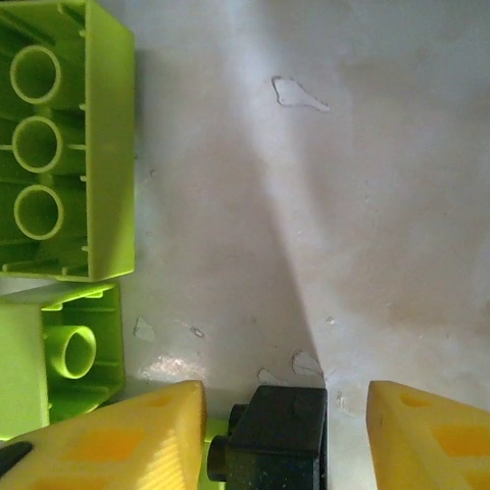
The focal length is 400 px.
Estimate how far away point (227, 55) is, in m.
0.106
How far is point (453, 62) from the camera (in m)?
0.097
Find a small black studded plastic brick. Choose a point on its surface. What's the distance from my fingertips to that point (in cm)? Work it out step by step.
Where the fingertips would meet: pixel (287, 401), depth ≈ 9.3 cm
Small black studded plastic brick: pixel (275, 434), depth ≈ 8.7 cm
Forward = object depth − fingertip depth = 8.7 − 9.3 = -0.6 cm
Right of the fingertips ≈ -0.3 cm
Down from the fingertips ≈ 0.5 cm
Total distance = √(forward² + right² + down²) = √((-0.6)² + (-0.3)² + 0.5²) = 0.8 cm
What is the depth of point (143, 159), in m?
0.112
